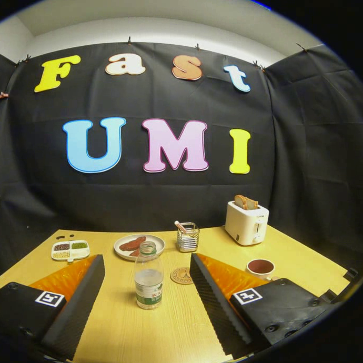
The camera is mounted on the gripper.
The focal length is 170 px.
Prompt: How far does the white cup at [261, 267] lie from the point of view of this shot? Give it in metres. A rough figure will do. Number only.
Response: 0.37

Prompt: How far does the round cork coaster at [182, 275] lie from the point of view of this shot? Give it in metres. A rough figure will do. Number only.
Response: 0.43

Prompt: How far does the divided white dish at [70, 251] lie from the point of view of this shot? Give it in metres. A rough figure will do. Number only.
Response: 0.46

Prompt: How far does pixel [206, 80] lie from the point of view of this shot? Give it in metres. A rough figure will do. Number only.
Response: 0.97

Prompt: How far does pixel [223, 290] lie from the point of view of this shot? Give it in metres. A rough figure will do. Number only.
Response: 0.08

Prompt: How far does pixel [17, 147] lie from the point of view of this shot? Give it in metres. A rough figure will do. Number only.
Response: 0.56

